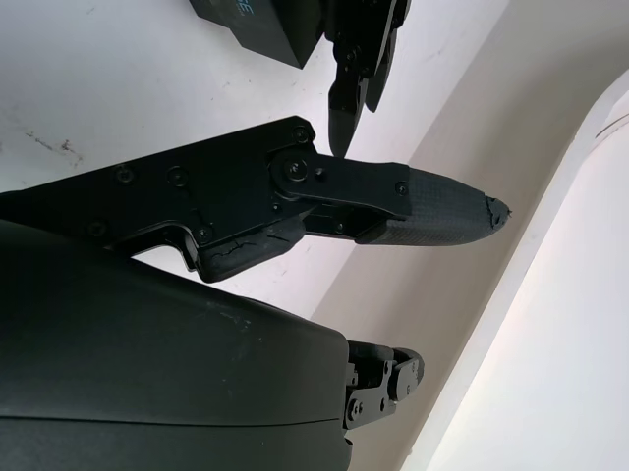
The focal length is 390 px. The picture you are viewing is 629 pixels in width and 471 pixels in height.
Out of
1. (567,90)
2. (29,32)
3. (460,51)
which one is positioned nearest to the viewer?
(29,32)

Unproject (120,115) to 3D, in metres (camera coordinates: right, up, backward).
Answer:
(-0.110, 0.066, -0.209)

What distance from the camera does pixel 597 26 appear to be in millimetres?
984

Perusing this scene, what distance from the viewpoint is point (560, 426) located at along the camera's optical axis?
0.766 metres

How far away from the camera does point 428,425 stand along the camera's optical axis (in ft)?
2.309

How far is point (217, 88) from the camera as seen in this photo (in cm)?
25.8

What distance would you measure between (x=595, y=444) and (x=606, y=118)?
65.5 centimetres

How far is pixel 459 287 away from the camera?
0.881 meters

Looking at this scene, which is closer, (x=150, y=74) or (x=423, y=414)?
(x=150, y=74)

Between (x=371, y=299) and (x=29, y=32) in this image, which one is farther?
(x=371, y=299)

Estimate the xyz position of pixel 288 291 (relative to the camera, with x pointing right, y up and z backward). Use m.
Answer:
(-0.051, -0.084, -0.583)

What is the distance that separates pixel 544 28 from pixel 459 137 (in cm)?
34.0

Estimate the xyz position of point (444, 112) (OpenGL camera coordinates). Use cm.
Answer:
(25.9, 26.4, -81.7)

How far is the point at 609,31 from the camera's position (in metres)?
0.985

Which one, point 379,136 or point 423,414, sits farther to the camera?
point 423,414

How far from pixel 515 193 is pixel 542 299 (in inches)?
12.79

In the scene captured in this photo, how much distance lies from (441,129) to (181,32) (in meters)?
0.749

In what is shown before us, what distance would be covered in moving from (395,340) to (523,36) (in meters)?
0.817

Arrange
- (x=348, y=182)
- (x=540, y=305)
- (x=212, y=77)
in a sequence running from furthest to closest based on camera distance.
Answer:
(x=540, y=305)
(x=212, y=77)
(x=348, y=182)

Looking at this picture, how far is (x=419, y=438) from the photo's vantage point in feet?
2.295

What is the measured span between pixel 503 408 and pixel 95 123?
2.817 feet

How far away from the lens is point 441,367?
32.55 inches

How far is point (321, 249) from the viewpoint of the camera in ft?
2.035
